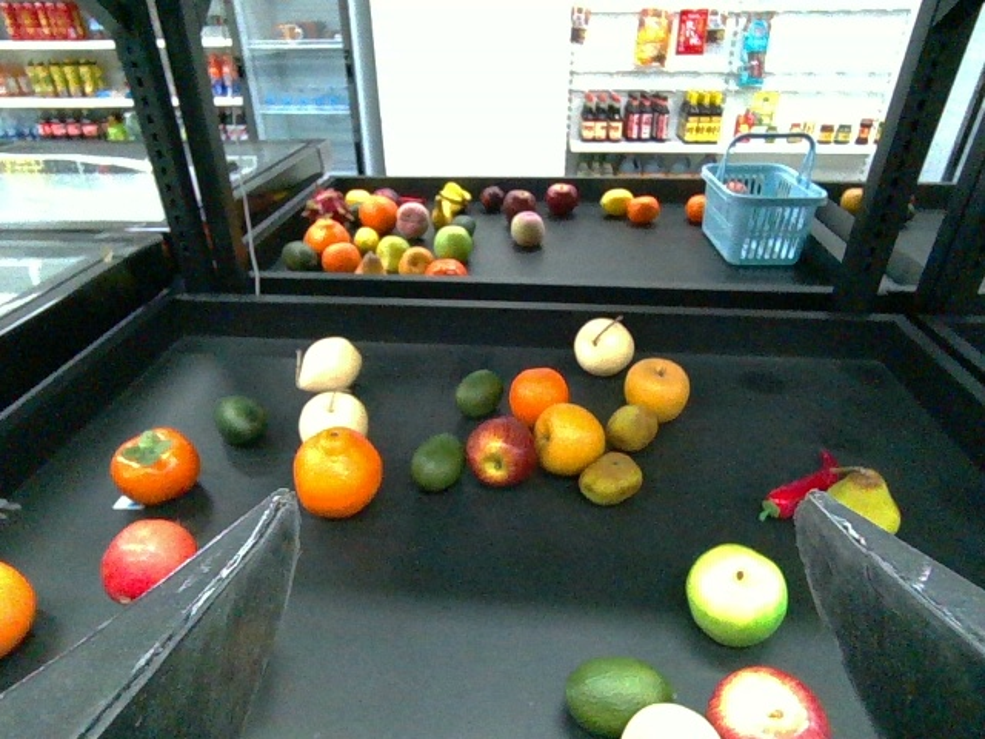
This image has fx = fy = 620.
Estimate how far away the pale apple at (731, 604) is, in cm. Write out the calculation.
Physical size ~ 8.6 cm
Edge pixels: (714, 640), (757, 553)
Size in the image = sqrt((757 - 714)**2 + (640 - 553)**2) = 97 px
Depth = focal length * physical size / size in the image = 620 * 8.6 / 97 = 55.0 cm
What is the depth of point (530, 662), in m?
0.53
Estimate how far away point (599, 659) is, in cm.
49.6
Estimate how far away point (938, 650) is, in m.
0.07
